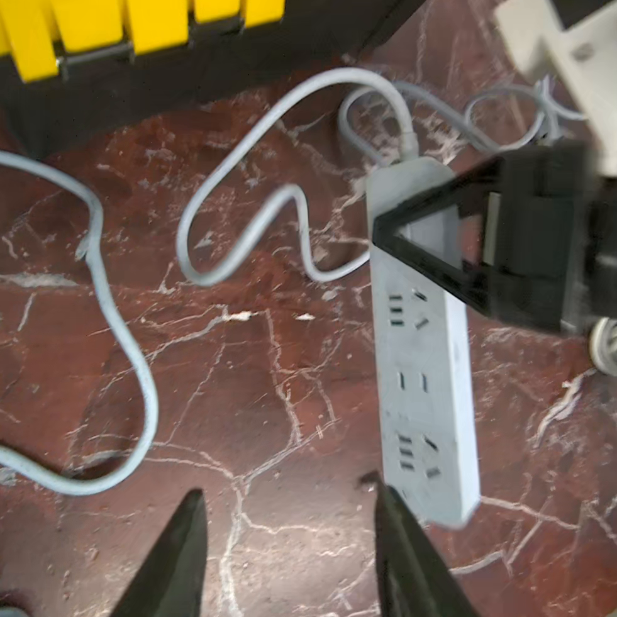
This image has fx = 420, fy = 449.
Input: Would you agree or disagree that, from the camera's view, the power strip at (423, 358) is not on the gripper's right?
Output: Disagree
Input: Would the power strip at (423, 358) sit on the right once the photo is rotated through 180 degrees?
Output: No
